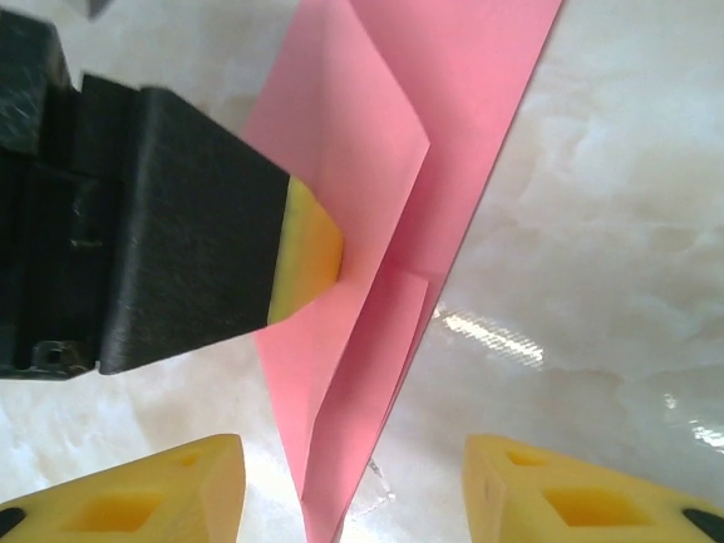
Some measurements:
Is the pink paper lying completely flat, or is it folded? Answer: The pink paper is folded.
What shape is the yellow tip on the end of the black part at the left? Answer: A blunt, tapered wedge
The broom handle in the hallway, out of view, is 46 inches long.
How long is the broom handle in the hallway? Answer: 46 inches
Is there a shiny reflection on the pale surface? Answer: Yes, light is glinting off the pale surface.
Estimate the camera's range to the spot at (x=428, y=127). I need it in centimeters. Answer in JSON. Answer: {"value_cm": 15.6}
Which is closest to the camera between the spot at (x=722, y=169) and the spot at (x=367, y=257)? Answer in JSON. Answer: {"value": "spot at (x=722, y=169)"}
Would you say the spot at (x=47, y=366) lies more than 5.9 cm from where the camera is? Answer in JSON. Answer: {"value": true}
